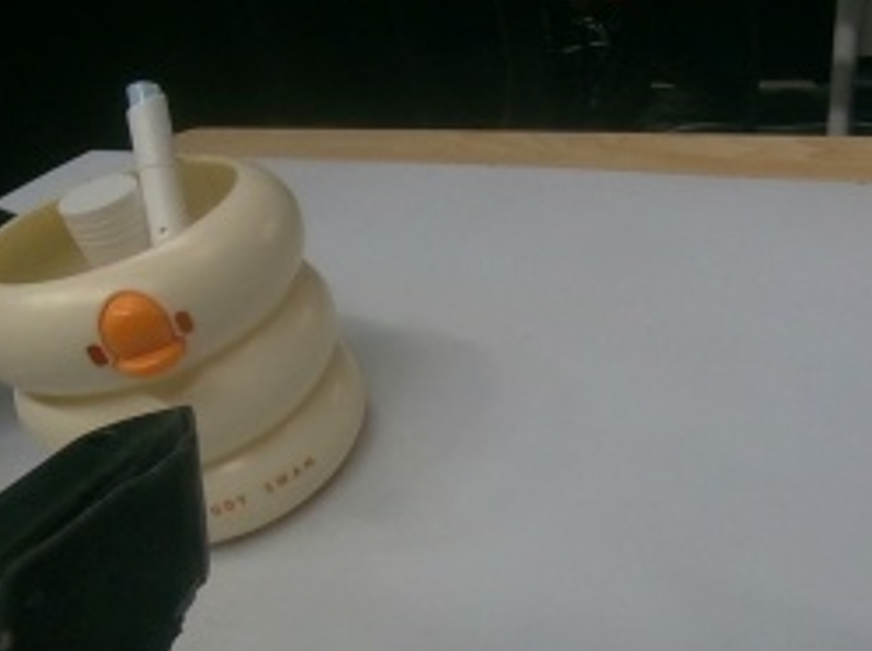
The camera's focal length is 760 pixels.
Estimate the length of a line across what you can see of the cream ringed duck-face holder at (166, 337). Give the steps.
Actual span ≈ 9.8 cm
Opposite edges: (18, 419), (331, 296)
Span in pixels = √((331 − 18)² + (419 − 296)²) = 336 px
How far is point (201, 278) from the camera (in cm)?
19.8
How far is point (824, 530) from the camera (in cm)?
20.8
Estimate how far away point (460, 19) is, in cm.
148.1
